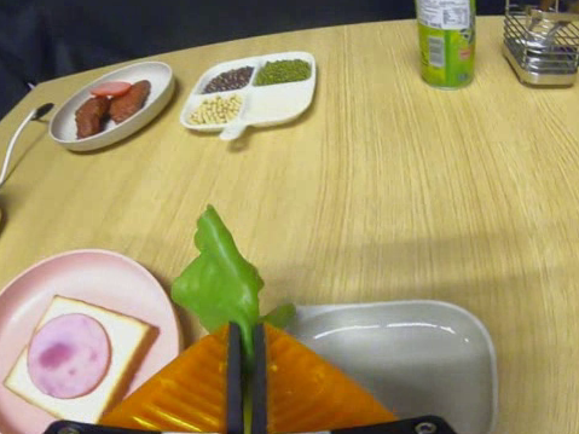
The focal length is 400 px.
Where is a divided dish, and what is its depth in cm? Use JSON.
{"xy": [250, 92], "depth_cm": 45.9}
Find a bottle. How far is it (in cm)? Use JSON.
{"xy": [444, 24], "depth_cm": 32.2}
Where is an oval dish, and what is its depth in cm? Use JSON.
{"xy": [114, 105], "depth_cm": 54.0}
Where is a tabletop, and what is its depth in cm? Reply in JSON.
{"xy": [432, 200], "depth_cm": 28.7}
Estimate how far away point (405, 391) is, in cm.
17.8
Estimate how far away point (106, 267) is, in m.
0.297
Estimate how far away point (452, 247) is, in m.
0.251
